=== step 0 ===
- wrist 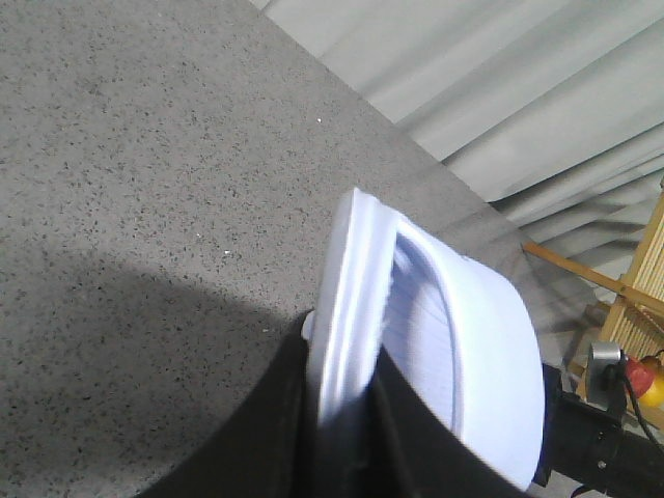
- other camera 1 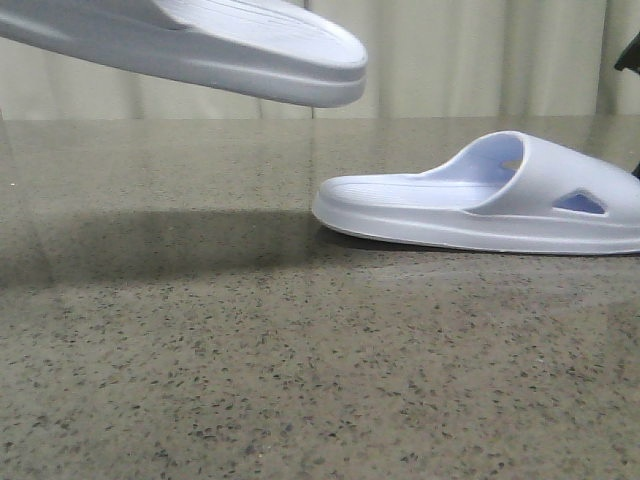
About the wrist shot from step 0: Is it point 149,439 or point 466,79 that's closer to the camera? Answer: point 149,439
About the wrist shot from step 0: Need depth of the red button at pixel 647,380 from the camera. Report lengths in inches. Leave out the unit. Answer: 33.1
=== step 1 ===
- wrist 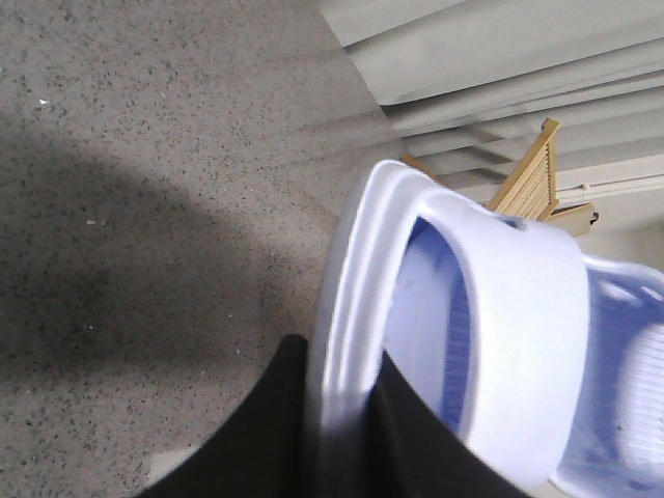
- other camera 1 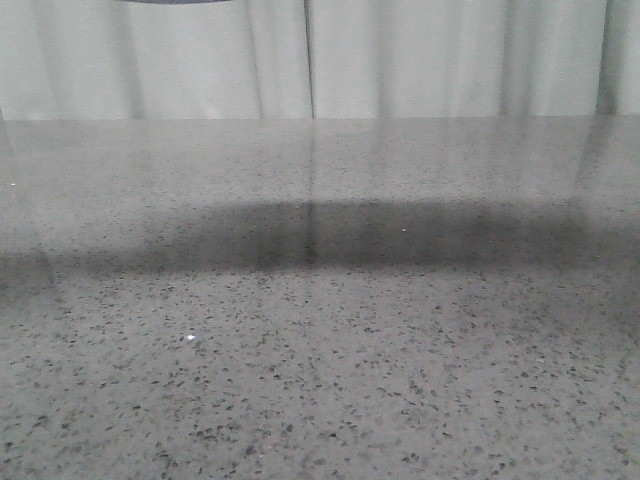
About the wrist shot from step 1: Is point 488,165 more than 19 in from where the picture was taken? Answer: Yep
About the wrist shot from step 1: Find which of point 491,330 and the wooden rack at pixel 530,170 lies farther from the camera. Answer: wooden rack at pixel 530,170
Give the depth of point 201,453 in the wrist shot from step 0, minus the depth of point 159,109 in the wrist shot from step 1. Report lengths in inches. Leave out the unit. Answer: -10.0
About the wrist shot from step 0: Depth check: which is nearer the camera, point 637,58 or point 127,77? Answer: point 127,77
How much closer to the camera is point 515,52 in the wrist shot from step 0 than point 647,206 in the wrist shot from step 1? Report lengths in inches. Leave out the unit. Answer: 28.7
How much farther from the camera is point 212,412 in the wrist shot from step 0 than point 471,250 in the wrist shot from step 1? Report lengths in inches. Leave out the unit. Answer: 5.8
